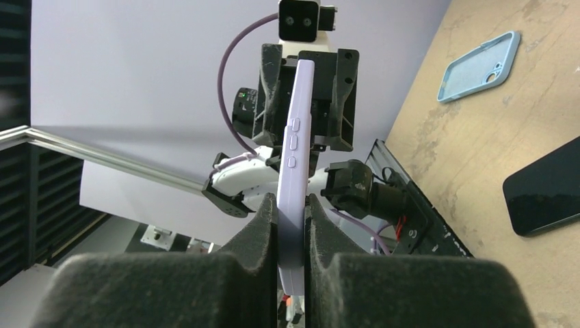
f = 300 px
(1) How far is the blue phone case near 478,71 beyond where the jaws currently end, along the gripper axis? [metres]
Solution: 0.316 metres
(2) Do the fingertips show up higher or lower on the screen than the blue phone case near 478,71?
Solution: Lower
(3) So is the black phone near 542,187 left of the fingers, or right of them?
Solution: Right
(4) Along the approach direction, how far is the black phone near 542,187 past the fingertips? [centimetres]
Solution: 8.2 centimetres
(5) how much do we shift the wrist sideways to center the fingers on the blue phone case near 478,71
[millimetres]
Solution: Right: 282 millimetres
